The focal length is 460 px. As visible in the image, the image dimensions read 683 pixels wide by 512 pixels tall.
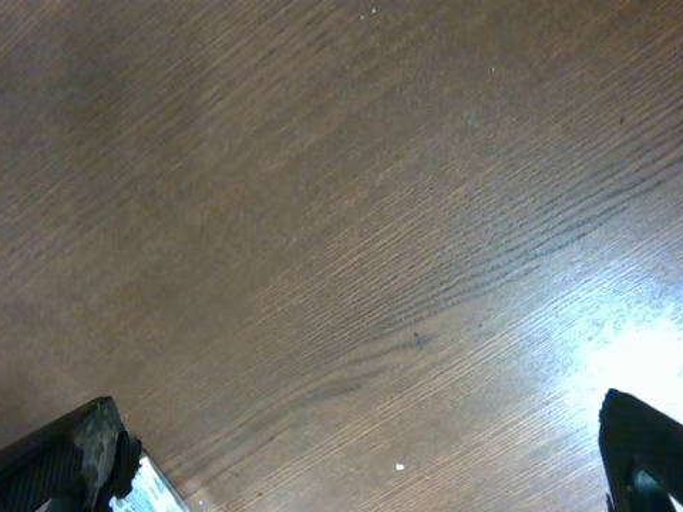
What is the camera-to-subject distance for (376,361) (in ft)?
0.922

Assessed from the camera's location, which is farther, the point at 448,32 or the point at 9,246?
the point at 9,246

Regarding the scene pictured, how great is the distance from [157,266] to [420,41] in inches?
7.78

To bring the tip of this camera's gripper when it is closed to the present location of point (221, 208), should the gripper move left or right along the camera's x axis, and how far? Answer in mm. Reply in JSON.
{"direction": "left", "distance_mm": 70}

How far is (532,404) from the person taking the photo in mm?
283

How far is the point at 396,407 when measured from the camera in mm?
286

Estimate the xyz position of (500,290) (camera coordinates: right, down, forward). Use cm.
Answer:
(9.3, 2.0, 27.1)

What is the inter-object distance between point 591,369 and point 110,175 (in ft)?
1.010

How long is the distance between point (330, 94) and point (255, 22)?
0.185 ft

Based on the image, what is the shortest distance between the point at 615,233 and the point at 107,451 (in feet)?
0.893

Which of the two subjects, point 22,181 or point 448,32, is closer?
point 448,32

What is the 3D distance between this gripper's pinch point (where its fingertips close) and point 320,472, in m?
0.227

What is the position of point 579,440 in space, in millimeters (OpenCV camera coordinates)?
(149, 115, 286)

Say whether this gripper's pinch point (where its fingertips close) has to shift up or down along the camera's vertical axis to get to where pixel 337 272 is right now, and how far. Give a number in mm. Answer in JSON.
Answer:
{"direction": "up", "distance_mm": 25}

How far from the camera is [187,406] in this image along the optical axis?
0.291 m

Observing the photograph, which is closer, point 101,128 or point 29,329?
point 101,128

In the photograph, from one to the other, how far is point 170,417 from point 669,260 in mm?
316

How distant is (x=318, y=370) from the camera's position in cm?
28.4

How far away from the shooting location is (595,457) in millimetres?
88

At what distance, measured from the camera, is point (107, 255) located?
0.276 meters

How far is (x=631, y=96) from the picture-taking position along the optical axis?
0.816 feet

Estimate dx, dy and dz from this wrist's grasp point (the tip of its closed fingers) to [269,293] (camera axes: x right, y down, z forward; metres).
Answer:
(-0.043, -0.012, 0.181)

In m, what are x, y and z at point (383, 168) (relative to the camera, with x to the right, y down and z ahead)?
(0.024, -0.049, 0.261)

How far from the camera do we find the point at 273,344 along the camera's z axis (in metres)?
0.282

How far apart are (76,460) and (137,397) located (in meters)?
0.241
